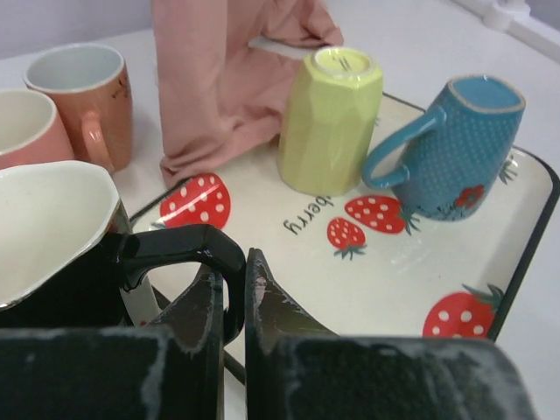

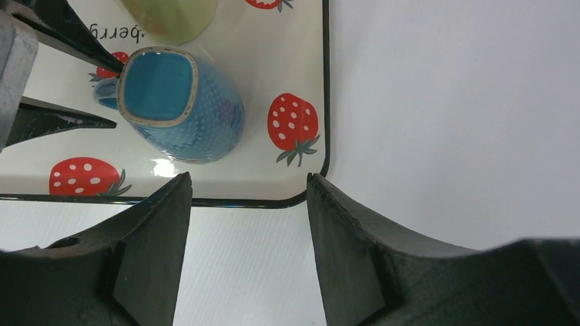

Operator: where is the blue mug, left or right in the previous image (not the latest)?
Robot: right
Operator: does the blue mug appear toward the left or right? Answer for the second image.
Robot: left
